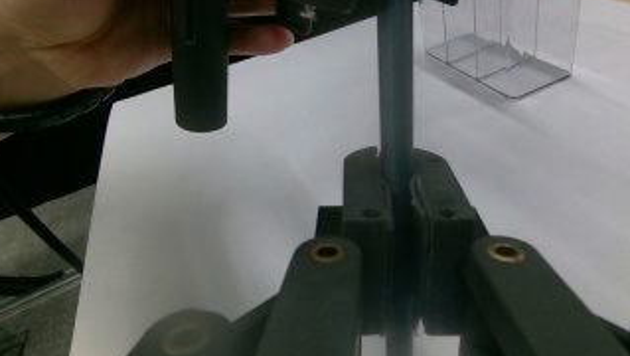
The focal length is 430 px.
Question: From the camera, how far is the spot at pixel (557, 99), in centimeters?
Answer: About 28 cm.

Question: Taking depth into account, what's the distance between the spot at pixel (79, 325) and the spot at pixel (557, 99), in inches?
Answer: About 13 in.

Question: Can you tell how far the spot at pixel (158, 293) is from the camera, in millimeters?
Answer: About 246 mm.

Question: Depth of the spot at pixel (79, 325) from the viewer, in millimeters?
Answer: About 244 mm.

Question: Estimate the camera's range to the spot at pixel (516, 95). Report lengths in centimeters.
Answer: About 30 cm.

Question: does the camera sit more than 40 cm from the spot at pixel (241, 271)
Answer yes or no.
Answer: No.

